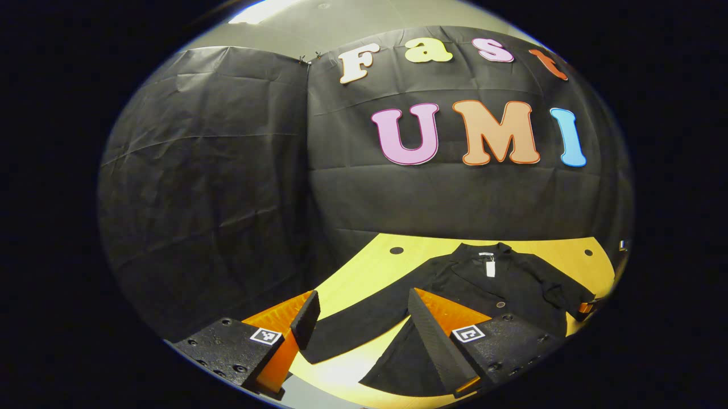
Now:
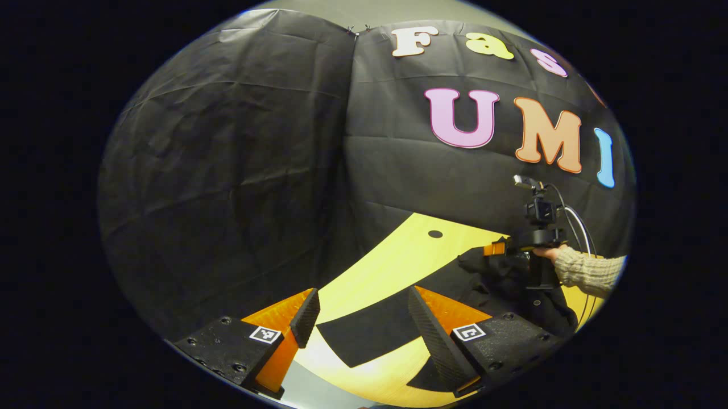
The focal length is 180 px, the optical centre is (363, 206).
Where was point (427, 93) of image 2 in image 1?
[374, 117]
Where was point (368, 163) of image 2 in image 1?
[332, 192]
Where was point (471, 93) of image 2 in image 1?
[412, 109]
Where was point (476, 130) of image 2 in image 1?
[421, 146]
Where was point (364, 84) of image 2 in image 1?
[319, 116]
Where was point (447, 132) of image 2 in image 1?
[396, 152]
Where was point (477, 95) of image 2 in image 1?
[418, 110]
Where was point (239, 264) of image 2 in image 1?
[229, 293]
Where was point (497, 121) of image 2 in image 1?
[439, 132]
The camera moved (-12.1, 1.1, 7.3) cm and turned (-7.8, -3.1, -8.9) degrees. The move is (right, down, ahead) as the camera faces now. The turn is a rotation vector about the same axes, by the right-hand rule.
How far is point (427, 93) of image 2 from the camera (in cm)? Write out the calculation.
Same point in image 1: (374, 117)
Lens distortion: too large to triangulate
Depth ≈ 63.2 cm
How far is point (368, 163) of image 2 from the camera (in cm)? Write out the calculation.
Same point in image 1: (332, 192)
Lens distortion: too large to triangulate
Depth ≈ 90.9 cm
